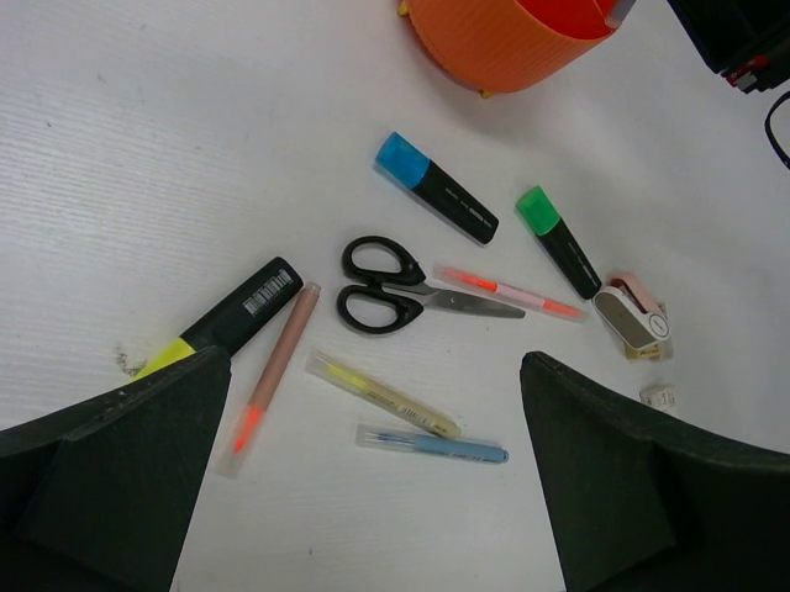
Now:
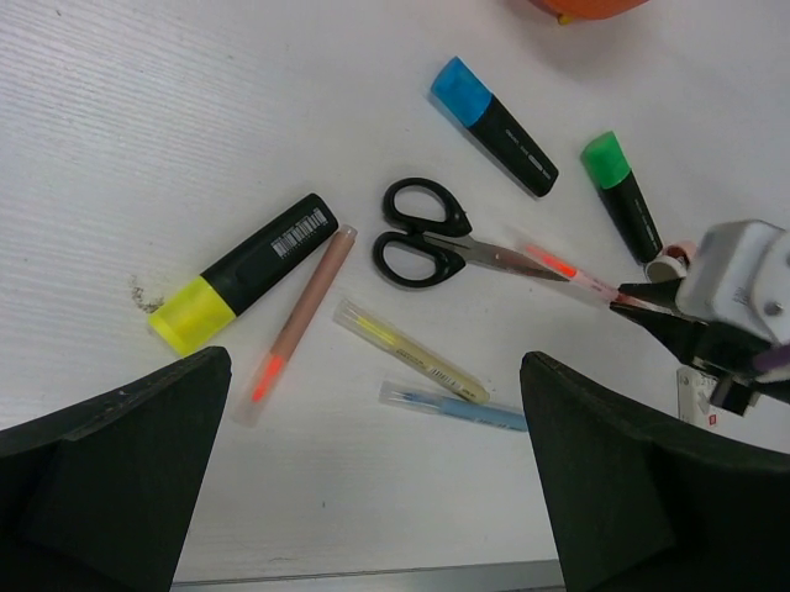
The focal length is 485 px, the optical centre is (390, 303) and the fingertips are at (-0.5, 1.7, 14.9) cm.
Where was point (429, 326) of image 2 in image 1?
[396, 369]
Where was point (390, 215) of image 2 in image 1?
[350, 270]
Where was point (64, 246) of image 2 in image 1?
[54, 320]
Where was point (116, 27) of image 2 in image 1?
[98, 132]
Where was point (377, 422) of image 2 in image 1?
[354, 465]
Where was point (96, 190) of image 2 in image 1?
[82, 269]
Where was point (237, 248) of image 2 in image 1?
[212, 310]
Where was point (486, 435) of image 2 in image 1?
[462, 469]
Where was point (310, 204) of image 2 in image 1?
[276, 266]
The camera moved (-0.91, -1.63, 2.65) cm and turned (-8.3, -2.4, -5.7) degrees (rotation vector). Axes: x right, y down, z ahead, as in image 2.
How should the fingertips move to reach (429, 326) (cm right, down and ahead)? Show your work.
Same point in image 1: (396, 369)
Lens distortion: small
Without the rotation = (396, 369) rotated by (8.3, 2.4, 5.7) degrees = (413, 300)
Disparity in y = 300 - 326 = -26 px
Pixels from centre = 300 - 303 = -3 px
Depth = (focal length × move down - pixels from centre × move ahead) / disparity = (485 × (-1.63) - (-3) × 2.65) / (-26) = (-790.55 - (-7.95)) / (-26) = -782.6 / (-26) = 30.1 cm
Right of the camera = (x - centre x) × depth / focal length = (429 - 390) × 30.1 / 485 = 2.4 cm
Down from the camera = (y - centre y) × depth / focal length = (326 - 303) × 30.1 / 485 = 1.4 cm
From the fingertips = (right, down, depth) - fingertips = (2.4, 1.4, 30.1) - (-0.5, 1.7, 14.9) = (2.9, -0.3, 15.2) cm
If I closed now, would that point be between the fingertips? no
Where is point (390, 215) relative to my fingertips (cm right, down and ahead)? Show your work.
Same point in image 1: (350, 270)
Lens distortion: small, but the parallax is too slight for a reliable depth
Estimated depth ≈ 27.7 cm
Right of the camera = (x - centre x) × depth / focal length = (390 - 390) × 27.7 / 485 = 0.0 cm
Down from the camera = (y - centre y) × depth / focal length = (215 - 303) × 27.7 / 485 = -5.0 cm
From the fingertips = (right, down, depth) - fingertips = (0.0, -5.0, 27.7) - (-0.5, 1.7, 14.9) = (0.5, -6.7, 12.8) cm
If I closed now, would that point be between the fingertips? no
